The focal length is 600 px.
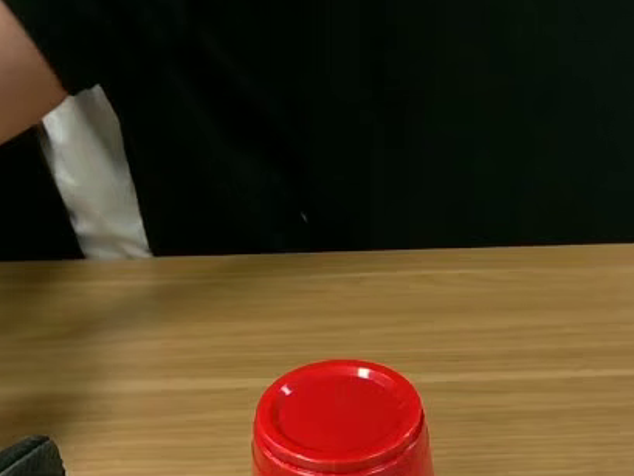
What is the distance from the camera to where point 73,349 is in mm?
489

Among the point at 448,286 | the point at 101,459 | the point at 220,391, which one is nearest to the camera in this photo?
the point at 101,459

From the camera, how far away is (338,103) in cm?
64.8

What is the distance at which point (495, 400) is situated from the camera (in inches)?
15.34

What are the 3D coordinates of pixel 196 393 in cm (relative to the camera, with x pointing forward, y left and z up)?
(42.2, 8.4, -10.8)

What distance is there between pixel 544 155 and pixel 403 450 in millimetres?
609

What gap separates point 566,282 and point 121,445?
395 millimetres

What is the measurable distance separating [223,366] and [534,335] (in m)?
0.239

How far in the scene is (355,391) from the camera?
0.228 m

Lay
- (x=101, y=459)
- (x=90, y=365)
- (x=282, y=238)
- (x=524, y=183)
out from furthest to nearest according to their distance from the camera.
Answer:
(x=524, y=183)
(x=282, y=238)
(x=90, y=365)
(x=101, y=459)

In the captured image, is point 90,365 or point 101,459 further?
point 90,365

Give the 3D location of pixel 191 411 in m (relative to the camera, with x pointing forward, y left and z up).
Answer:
(0.404, 0.083, -0.116)

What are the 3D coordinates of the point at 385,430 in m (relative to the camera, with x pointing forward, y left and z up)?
(0.204, -0.023, -0.066)

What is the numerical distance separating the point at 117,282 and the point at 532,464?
425mm

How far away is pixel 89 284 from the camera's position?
60.3 centimetres

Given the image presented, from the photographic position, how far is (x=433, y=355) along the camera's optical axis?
44.4 cm

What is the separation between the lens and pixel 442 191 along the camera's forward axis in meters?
0.710

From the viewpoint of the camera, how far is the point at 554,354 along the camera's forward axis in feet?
1.426

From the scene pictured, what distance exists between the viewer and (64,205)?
0.683 m

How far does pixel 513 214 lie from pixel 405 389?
1.869ft

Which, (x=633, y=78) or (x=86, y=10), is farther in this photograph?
(x=633, y=78)

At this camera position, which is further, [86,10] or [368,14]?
[368,14]

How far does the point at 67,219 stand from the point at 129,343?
0.264 meters
